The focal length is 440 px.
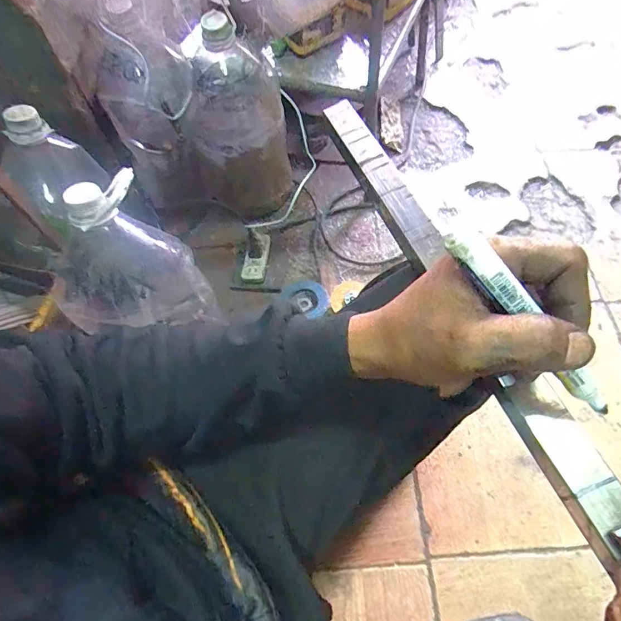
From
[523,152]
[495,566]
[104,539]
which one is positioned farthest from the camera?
[523,152]

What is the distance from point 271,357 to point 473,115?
3.721ft

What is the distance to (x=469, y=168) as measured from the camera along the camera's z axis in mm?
1034

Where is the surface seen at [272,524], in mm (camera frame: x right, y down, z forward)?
(-28, 157, 315)

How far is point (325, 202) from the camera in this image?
0.981m

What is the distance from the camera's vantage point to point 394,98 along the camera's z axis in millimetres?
1203

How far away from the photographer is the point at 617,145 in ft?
3.528

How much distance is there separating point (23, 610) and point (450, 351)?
0.849 feet

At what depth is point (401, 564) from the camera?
622 millimetres

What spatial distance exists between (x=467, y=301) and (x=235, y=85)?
0.653m

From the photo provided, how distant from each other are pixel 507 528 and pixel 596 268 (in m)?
0.536

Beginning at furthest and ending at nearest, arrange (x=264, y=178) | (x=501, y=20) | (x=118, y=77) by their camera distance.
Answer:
1. (x=501, y=20)
2. (x=264, y=178)
3. (x=118, y=77)

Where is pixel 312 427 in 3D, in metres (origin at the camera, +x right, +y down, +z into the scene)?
(0.002, 0.086, 0.317)

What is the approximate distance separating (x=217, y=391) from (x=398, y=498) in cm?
49.6

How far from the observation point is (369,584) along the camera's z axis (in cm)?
61.2

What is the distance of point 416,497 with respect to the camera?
663 mm

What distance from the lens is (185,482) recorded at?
0.336m

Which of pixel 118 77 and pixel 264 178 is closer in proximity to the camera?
pixel 118 77

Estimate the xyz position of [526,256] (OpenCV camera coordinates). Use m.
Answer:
(0.102, -0.025, 0.204)

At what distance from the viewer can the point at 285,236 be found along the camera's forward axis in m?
0.932

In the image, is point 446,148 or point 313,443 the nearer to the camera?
point 313,443

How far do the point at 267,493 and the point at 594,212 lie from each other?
0.977 meters

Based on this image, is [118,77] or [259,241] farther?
[259,241]
